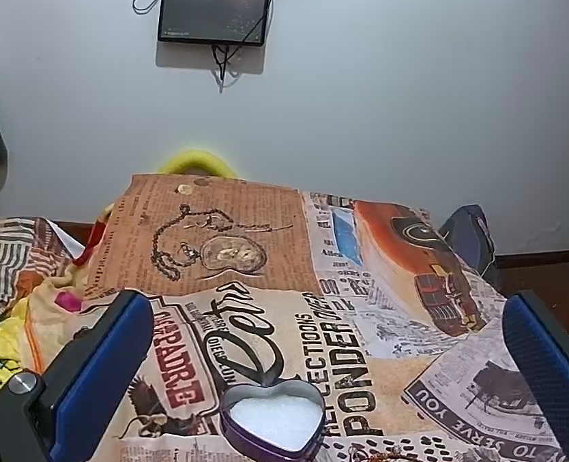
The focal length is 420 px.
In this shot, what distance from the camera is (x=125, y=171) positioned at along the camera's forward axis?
1.611m

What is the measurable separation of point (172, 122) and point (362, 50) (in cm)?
80.0

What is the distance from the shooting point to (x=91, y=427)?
82mm

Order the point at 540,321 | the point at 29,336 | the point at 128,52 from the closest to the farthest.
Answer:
the point at 540,321
the point at 29,336
the point at 128,52

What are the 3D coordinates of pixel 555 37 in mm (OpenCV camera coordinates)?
(1289, -902, 1541)

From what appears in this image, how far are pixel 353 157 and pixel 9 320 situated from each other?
1.399m

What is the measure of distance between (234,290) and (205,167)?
3.503ft

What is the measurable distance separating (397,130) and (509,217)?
0.789 metres

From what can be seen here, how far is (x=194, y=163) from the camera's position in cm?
161.0

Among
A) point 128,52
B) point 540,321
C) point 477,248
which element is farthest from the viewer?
point 477,248

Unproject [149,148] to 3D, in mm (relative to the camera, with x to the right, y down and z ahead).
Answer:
(-540, -315, 1585)

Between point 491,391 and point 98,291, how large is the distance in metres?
0.604

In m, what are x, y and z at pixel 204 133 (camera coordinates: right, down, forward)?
(-0.317, -0.374, 1.586)

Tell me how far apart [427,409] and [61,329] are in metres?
0.515

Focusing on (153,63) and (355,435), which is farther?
(153,63)

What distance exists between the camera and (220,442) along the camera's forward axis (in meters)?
0.365

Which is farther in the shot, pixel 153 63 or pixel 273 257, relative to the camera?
pixel 153 63

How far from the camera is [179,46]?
1442mm

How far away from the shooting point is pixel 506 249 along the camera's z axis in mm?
1968

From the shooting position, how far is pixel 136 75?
4.813 feet

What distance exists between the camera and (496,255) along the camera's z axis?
1969 mm

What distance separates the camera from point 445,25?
1.493m

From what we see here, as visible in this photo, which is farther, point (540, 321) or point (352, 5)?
point (352, 5)
